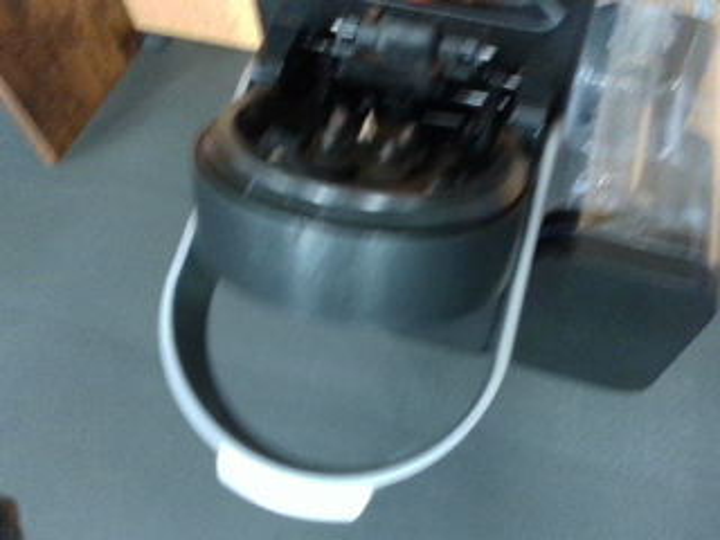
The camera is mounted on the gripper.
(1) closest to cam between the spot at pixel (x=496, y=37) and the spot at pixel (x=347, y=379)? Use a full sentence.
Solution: Of the spot at pixel (x=496, y=37) and the spot at pixel (x=347, y=379), the shallower in depth is the spot at pixel (x=496, y=37).
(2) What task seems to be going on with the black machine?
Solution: Loading or operating a pod coffee maker
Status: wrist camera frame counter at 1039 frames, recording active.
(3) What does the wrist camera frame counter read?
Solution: 1039 frames
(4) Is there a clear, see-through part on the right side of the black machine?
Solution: Yes, there is.
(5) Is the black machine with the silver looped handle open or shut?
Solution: Open
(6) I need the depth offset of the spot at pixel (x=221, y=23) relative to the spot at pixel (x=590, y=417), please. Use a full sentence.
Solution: Relative to the spot at pixel (x=590, y=417), the spot at pixel (x=221, y=23) is further back by 18.1cm.
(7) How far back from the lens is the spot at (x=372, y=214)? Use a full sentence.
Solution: Seen from the camera, the spot at (x=372, y=214) lies at a depth of 17.8cm.
